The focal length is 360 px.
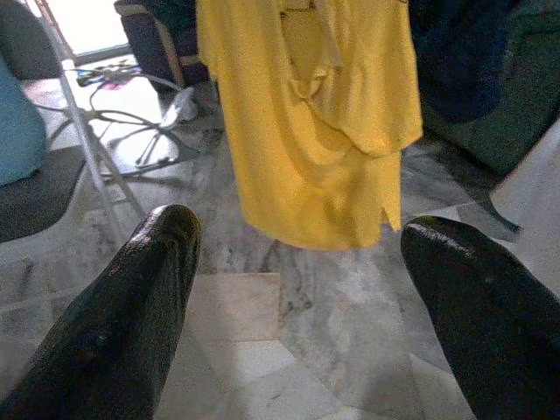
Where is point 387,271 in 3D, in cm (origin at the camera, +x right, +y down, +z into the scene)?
(27.9, 17.1, 95.4)

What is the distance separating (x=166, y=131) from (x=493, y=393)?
52.94 inches

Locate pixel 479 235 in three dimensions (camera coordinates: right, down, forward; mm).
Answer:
(44, 6, 80)

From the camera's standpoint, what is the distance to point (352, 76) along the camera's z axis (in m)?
0.584

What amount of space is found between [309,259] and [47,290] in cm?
76.1

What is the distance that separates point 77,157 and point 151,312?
0.862 meters

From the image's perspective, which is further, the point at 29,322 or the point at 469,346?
the point at 29,322

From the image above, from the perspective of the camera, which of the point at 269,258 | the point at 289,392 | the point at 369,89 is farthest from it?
the point at 269,258

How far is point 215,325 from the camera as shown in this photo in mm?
888

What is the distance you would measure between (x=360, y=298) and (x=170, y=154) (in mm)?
966

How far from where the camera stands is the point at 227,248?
1.070m

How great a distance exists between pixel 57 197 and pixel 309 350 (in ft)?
2.043

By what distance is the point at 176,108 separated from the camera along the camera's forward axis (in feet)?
4.514

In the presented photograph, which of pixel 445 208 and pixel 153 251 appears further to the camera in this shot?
pixel 445 208

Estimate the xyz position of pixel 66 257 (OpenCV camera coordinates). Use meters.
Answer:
(-0.682, 0.156, 1.108)

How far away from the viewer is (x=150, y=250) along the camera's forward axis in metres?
0.073

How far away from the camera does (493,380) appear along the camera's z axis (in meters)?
0.066

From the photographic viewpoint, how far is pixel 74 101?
74.4 cm

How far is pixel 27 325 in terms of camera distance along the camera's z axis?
0.938m

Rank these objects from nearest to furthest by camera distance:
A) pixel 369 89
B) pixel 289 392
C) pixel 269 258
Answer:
pixel 369 89, pixel 289 392, pixel 269 258

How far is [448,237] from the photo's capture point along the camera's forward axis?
0.083m

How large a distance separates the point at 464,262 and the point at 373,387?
784 mm

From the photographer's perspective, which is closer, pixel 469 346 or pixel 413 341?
pixel 469 346
